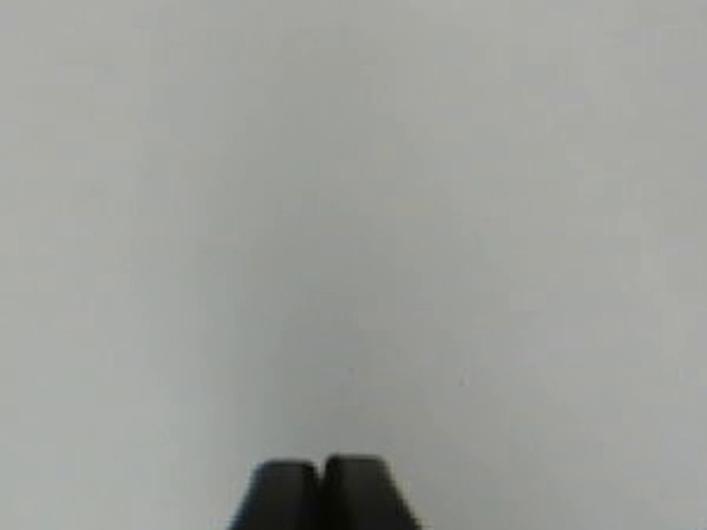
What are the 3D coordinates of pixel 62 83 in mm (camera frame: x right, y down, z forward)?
(-103, -64, 407)

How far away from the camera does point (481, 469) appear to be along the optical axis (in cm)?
37.5

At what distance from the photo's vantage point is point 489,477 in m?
0.374

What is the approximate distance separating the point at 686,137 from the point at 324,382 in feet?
0.506

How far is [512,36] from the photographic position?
0.419 m

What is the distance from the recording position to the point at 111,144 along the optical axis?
0.401m

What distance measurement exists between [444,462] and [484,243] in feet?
0.248

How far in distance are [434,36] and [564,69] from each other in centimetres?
4.8

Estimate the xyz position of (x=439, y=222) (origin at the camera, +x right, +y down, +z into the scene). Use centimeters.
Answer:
(2.9, -1.5, 39.8)

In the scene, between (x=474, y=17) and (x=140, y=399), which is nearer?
(x=140, y=399)

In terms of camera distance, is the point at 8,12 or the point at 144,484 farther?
the point at 8,12

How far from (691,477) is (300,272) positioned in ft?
0.466

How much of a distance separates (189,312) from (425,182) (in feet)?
0.303

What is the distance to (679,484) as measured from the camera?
376 mm

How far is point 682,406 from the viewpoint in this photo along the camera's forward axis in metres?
0.384

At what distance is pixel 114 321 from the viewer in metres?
0.384

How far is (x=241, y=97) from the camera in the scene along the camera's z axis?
0.408m

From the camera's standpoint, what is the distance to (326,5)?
41.9cm

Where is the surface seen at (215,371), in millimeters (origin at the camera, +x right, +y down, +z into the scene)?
(-45, 35, 380)

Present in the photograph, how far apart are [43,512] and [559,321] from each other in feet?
0.584
